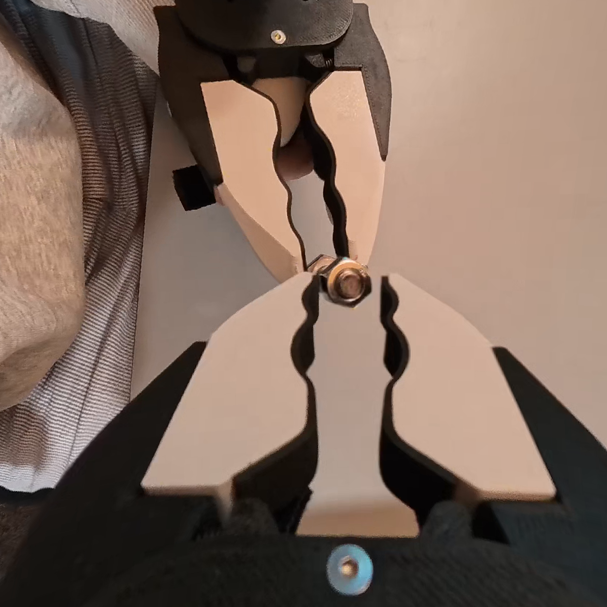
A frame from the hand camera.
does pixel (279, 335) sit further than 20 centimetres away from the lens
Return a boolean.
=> false
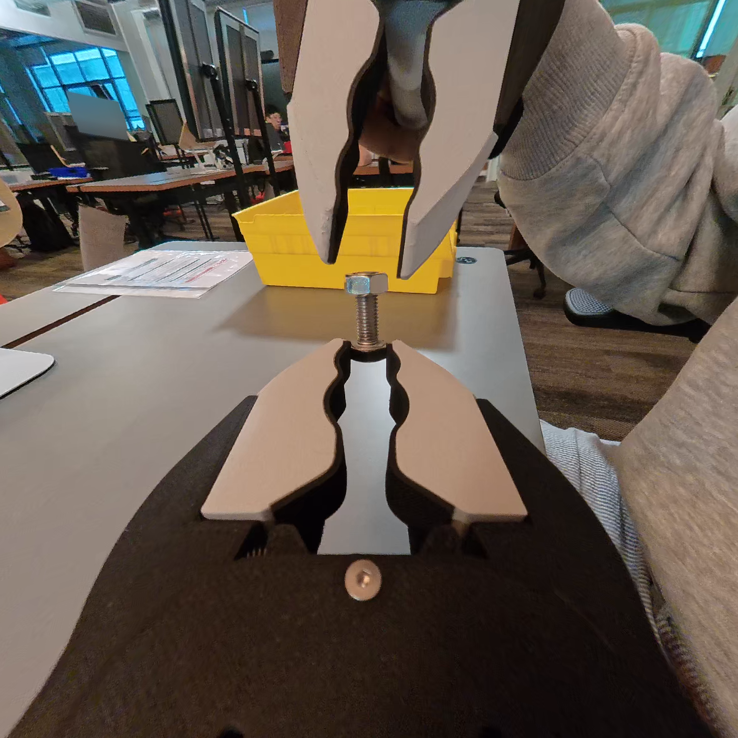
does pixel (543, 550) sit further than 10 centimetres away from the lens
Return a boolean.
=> false
